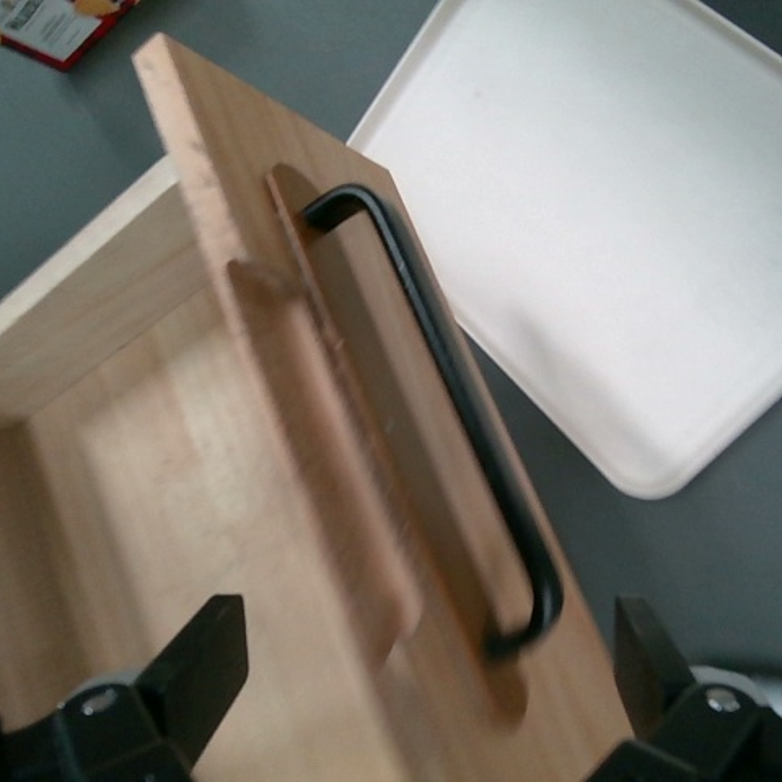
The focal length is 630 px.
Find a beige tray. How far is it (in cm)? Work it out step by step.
Position in the image: (665, 212)
Endpoints: (472, 336), (769, 50)
Span in the image = sqrt((769 - 472)^2 + (336 - 50)^2) = 412 px
Real span: about 26.9 cm
Distance = focal length * real span / span in the image = 630 * 26.9 / 412 = 41.1 cm
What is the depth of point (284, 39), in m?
0.56
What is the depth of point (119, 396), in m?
0.34
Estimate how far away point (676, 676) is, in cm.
10.5
